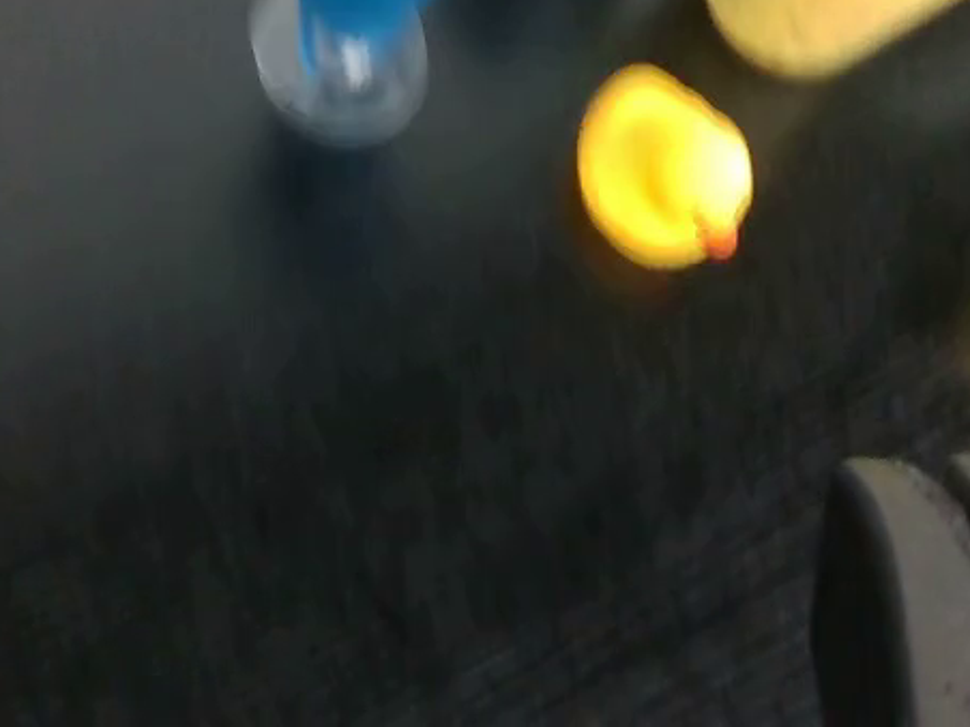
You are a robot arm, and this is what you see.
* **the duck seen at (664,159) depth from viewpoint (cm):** 37.8
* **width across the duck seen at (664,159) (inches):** 2.1
